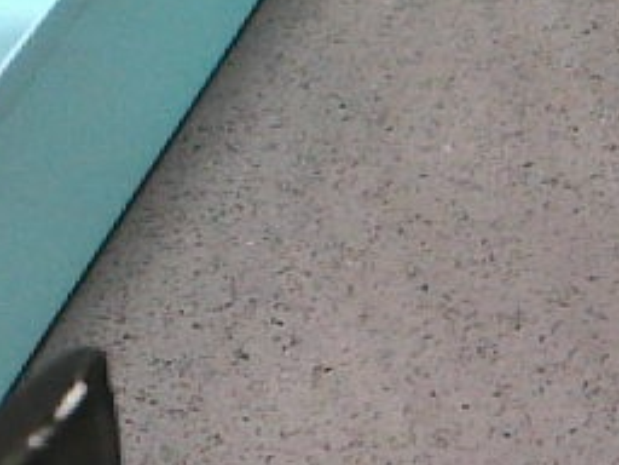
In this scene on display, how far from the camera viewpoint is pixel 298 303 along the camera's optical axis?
1.560 ft

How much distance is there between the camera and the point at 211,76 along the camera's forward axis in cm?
58.5

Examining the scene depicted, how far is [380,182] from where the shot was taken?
1.630 ft

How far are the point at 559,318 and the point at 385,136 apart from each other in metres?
0.128

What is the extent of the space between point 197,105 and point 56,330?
0.126m

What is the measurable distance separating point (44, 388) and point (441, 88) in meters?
0.424

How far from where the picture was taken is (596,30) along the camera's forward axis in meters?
0.499

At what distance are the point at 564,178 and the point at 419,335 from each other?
8.4cm

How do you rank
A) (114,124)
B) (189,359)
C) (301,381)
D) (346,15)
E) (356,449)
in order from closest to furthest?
(356,449) < (301,381) < (189,359) < (114,124) < (346,15)

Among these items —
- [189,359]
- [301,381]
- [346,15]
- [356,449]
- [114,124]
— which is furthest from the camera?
[346,15]

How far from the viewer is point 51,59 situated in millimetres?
487

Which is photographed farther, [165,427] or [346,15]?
[346,15]

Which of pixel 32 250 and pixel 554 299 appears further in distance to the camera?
pixel 32 250

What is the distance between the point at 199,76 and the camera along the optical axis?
573 millimetres

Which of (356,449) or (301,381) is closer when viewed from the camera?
(356,449)

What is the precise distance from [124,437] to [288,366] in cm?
6.8

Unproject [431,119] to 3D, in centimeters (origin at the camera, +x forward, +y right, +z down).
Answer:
(50.6, 5.2, -4.8)

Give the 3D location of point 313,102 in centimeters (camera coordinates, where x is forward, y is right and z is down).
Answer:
(54.5, 0.1, -5.9)

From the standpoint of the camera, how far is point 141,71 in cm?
53.6

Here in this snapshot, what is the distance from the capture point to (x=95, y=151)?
0.521 m

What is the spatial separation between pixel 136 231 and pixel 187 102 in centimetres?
7.0

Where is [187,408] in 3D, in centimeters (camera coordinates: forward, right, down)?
(46.8, -4.5, 6.5)

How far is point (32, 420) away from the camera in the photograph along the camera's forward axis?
100 mm
